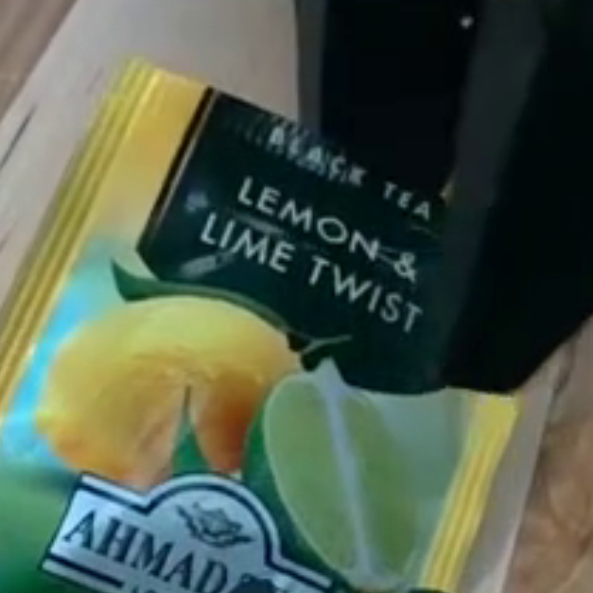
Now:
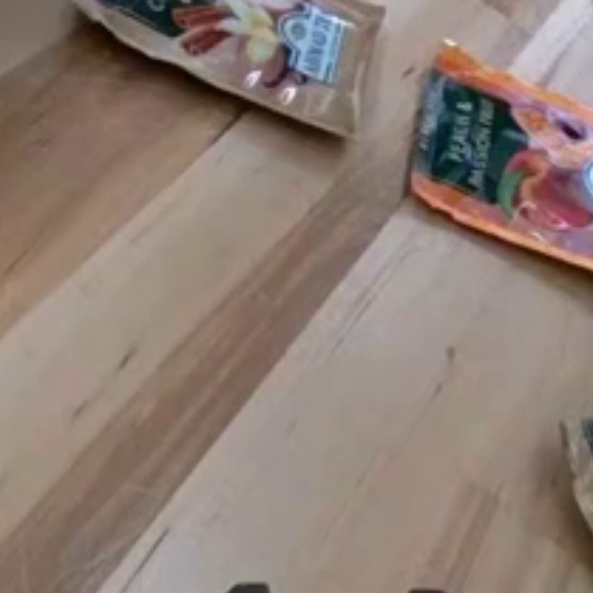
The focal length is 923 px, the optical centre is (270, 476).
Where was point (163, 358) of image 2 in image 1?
out of view
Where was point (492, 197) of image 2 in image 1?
out of view
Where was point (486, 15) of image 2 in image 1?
out of view
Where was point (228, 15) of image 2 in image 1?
out of view
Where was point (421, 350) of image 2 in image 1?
out of view
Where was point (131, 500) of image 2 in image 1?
out of view
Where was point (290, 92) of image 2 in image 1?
out of view
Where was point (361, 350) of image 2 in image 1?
out of view
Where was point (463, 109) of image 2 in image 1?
out of view
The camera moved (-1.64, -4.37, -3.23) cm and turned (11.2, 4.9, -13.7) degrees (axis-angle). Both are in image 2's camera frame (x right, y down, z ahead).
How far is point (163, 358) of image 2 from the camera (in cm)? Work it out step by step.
Match in image 1: out of view, so can't triangulate
Depth by eye ≈ 18.5 cm
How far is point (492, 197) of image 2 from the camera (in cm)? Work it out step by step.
Match in image 1: out of view, so can't triangulate
Depth by eye ≈ 24.1 cm
